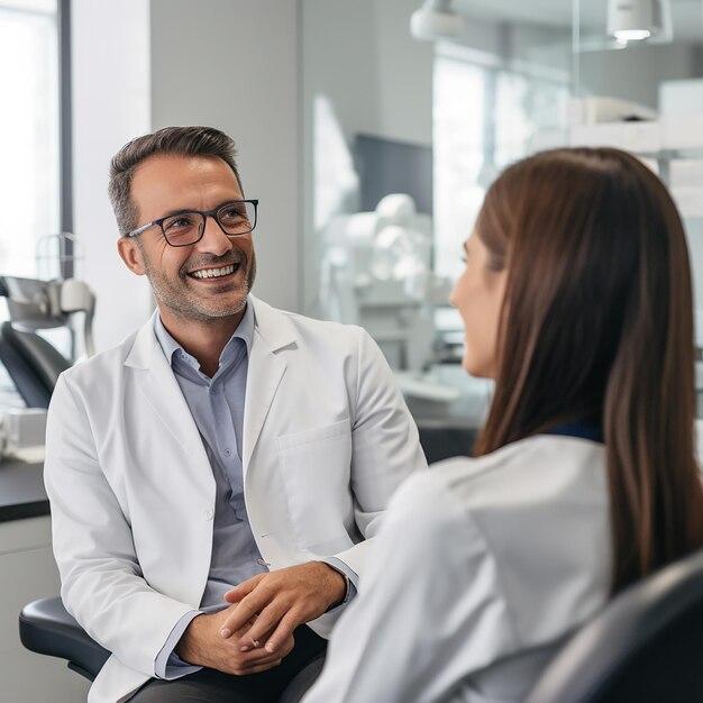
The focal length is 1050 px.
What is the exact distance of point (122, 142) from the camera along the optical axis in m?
3.62

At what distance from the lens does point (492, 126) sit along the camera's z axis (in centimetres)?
347

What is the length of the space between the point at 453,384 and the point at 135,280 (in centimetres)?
114

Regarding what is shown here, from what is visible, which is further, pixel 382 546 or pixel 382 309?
pixel 382 309

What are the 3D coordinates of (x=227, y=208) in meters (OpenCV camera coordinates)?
(-0.19, -0.22, 1.62)

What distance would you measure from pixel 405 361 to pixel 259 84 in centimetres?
115

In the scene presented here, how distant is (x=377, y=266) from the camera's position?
12.4 feet

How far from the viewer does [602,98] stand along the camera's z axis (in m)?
3.20

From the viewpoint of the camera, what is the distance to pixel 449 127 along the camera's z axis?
3.58 m

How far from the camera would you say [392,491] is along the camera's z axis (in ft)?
5.23

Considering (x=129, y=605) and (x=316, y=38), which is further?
(x=316, y=38)

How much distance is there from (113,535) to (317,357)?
42 cm

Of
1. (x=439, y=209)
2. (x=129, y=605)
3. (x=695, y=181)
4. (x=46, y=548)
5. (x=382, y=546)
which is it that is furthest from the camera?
(x=439, y=209)

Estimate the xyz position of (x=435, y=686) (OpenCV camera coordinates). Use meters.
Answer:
(0.06, 0.25, 0.77)

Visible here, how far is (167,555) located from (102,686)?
198 mm

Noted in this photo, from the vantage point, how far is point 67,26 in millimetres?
3758

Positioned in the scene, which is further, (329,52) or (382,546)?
(329,52)

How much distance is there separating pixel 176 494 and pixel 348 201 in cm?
250

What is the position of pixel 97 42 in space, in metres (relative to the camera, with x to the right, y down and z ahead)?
(-0.89, -1.08, 3.65)

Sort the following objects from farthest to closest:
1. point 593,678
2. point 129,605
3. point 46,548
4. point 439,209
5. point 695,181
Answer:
1. point 439,209
2. point 695,181
3. point 46,548
4. point 129,605
5. point 593,678

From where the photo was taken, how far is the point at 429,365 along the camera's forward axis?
366cm

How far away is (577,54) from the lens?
3.27 m

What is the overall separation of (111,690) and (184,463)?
0.33 m
